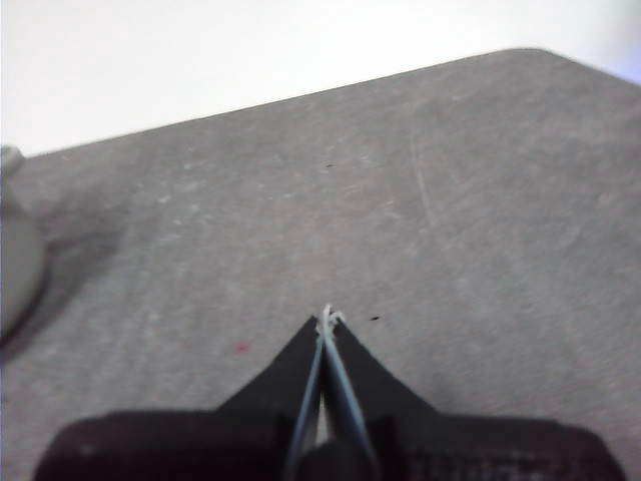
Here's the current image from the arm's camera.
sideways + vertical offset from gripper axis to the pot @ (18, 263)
Left: 23.2 cm, down: 6.8 cm.
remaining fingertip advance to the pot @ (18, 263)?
About 19.6 cm.
